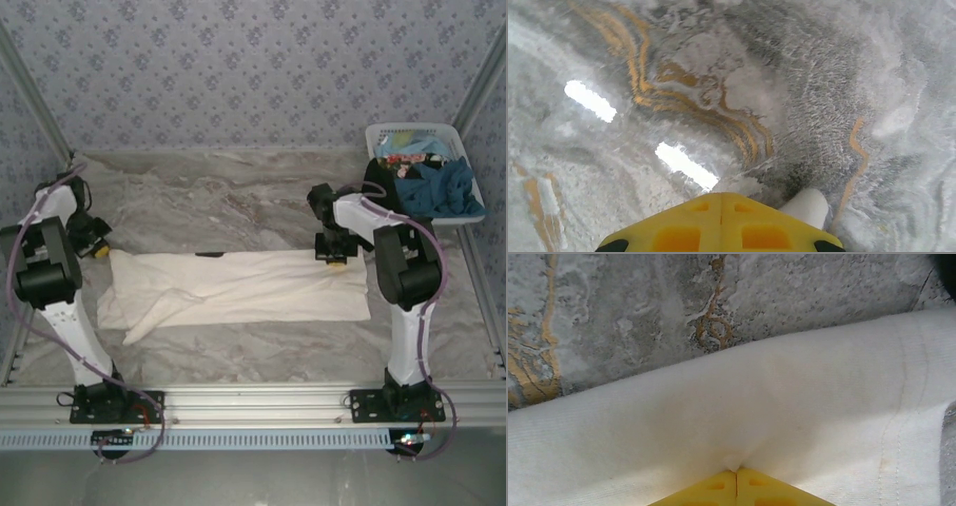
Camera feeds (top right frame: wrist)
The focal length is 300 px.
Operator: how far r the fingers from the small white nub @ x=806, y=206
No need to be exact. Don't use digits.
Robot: four centimetres
